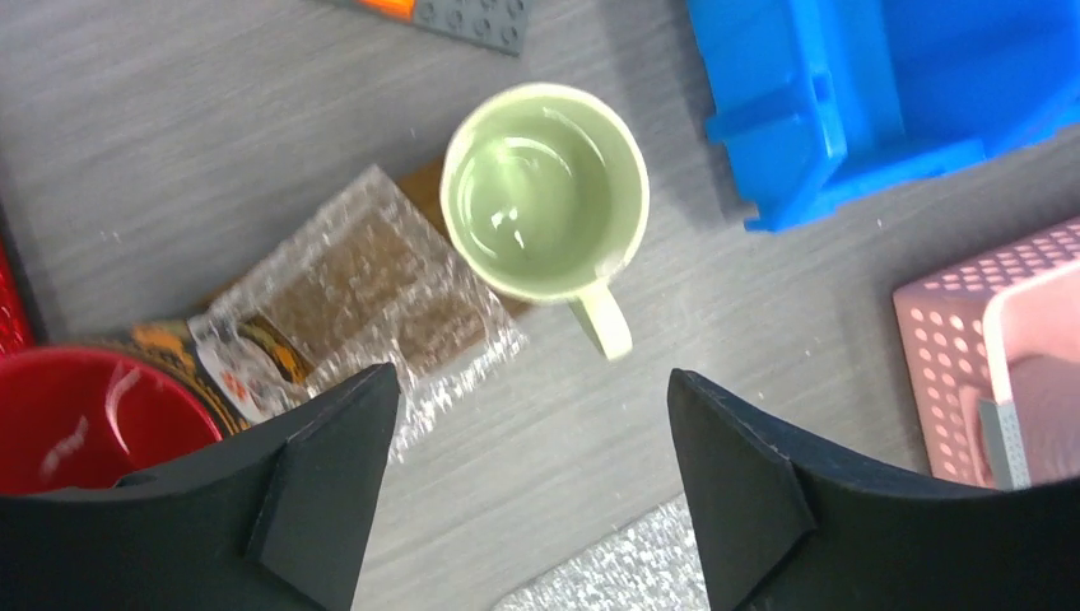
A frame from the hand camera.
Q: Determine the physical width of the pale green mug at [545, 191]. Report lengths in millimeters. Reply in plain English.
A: The estimated width of the pale green mug at [545, 191] is 86 mm.
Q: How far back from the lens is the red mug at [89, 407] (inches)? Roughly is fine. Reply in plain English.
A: The depth of the red mug at [89, 407] is 10 in.
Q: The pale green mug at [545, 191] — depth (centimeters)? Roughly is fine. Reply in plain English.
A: The z-distance from the camera to the pale green mug at [545, 191] is 31 cm.
